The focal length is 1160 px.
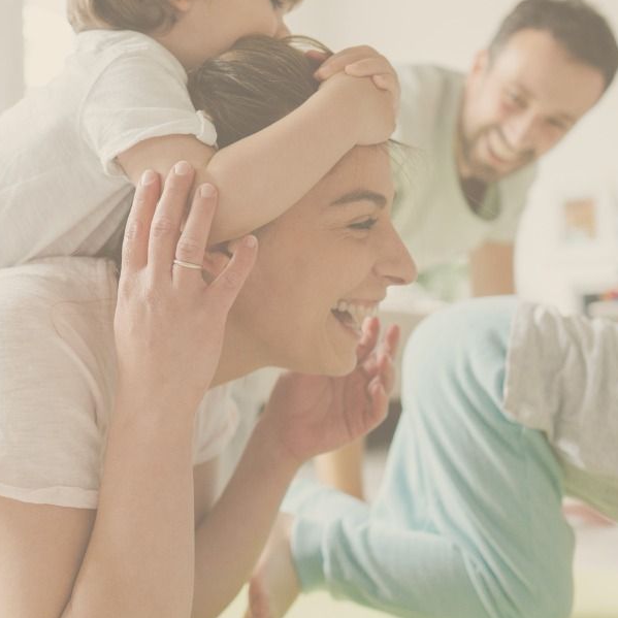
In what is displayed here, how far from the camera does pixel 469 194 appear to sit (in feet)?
8.21

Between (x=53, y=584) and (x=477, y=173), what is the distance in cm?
175

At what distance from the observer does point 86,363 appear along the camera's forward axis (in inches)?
38.5

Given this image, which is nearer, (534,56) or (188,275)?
(188,275)

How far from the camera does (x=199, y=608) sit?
133cm

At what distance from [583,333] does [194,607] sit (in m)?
0.56

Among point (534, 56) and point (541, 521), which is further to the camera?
point (534, 56)

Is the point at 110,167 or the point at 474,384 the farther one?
the point at 474,384

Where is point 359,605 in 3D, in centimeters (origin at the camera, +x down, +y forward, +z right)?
(41, 164, 7)

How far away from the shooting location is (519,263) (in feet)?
22.7

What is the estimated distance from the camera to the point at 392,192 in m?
1.21

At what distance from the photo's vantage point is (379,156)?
1174 mm

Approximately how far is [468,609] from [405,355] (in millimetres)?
334

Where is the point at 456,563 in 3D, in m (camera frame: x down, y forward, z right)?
(0.31, 1.46, 0.18)

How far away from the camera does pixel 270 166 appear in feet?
3.37

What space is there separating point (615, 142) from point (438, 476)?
5440mm

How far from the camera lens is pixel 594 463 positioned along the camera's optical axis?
1372 millimetres

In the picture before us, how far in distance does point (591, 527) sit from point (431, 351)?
4.24 feet

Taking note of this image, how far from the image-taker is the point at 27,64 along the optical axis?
369 cm

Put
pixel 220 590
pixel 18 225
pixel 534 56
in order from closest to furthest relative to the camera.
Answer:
pixel 18 225 < pixel 220 590 < pixel 534 56

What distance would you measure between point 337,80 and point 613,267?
5.66 metres

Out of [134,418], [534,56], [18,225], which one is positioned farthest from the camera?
[534,56]

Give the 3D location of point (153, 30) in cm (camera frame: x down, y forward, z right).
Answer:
(-31, 129, -18)
